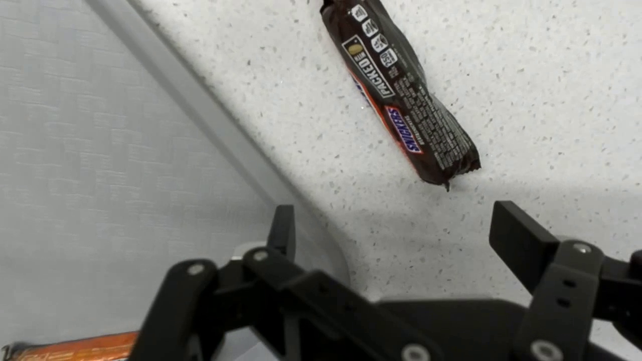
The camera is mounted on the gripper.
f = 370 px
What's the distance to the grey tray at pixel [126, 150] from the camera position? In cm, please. From the viewpoint of this photo, the grey tray at pixel [126, 150] is 20.8 cm away.
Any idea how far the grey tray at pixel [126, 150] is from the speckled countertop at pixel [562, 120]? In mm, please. The actual distance between the grey tray at pixel [126, 150] and the speckled countertop at pixel [562, 120] is close to 268 mm.
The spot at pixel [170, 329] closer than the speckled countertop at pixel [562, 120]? Yes
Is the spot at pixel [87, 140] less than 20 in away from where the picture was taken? Yes
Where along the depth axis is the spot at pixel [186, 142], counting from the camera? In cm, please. The camera is separated from the spot at pixel [186, 142] by 21.1 cm.
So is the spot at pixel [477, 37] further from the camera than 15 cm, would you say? Yes
